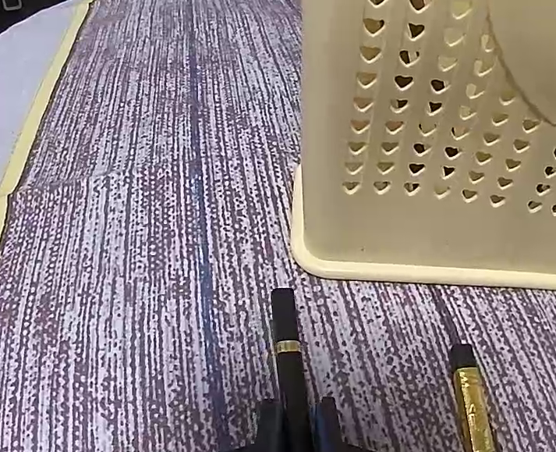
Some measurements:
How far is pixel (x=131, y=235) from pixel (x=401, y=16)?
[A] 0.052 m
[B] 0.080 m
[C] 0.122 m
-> [C]
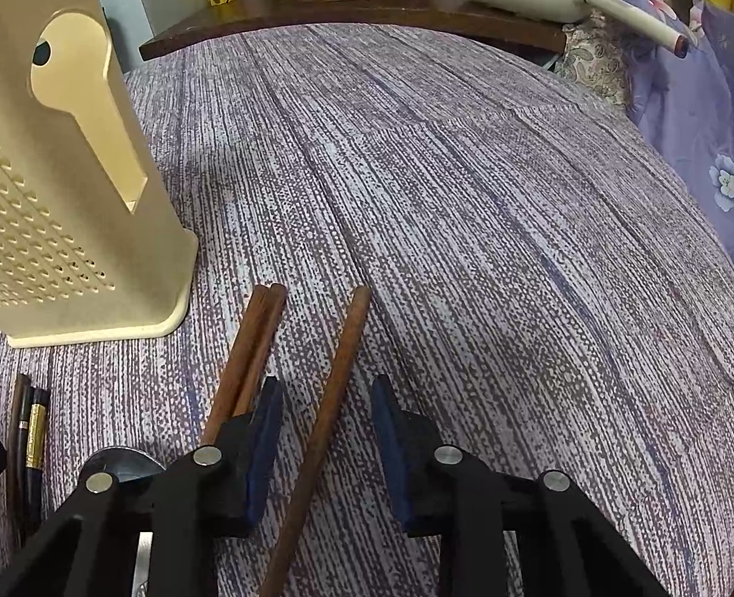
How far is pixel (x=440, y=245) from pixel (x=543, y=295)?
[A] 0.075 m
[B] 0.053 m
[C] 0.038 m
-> [B]
